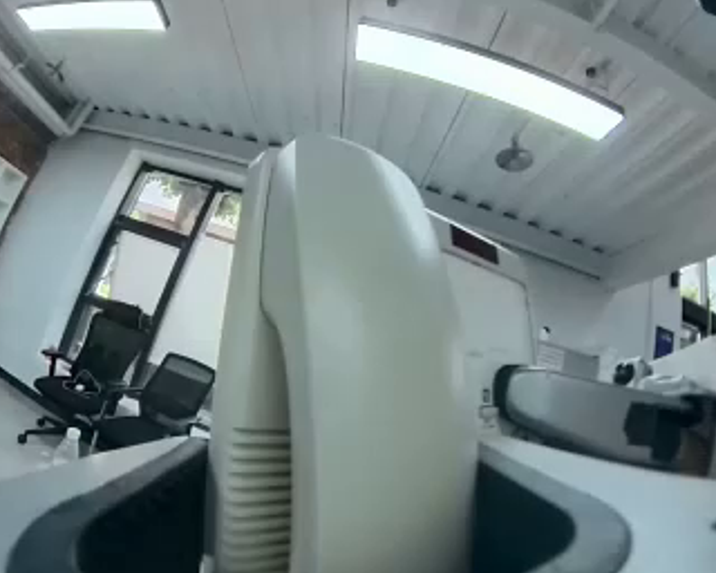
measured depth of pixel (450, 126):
2051 millimeters
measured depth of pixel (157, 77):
2145 millimeters
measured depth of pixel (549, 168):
2125 millimeters
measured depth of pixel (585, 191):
2205 millimeters
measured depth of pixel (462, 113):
1909 millimeters
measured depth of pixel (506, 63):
1137 millimeters
